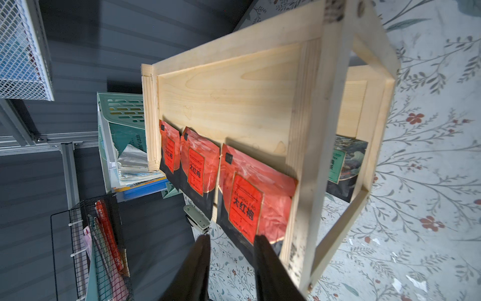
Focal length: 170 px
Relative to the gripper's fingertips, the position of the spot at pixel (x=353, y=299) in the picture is lower.
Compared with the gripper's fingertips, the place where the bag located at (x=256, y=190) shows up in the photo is higher.
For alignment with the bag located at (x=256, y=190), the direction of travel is right.
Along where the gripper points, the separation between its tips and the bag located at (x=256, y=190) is 0.044 m.
